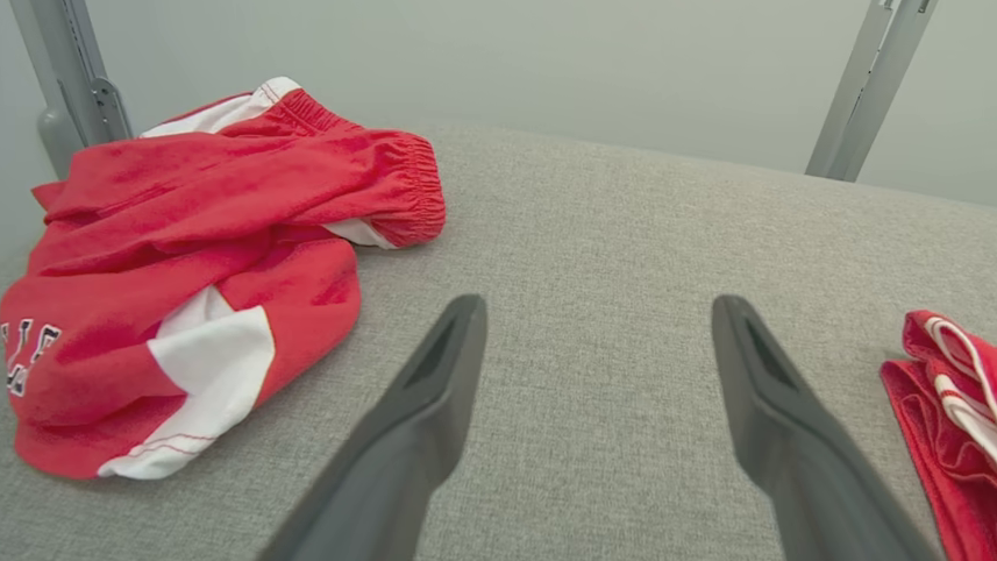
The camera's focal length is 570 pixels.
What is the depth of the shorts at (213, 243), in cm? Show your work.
True size ≈ 18.0 cm
Endpoints: (11, 406), (361, 126)
Size in the image = √((361 - 11)² + (406 - 126)²) = 448 px
Distance from the camera = focal length × true size / size in the image = 570 × 18.0 / 448 = 22.9 cm
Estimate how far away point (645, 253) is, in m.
0.316
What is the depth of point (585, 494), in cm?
20.0
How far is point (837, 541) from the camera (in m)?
0.065
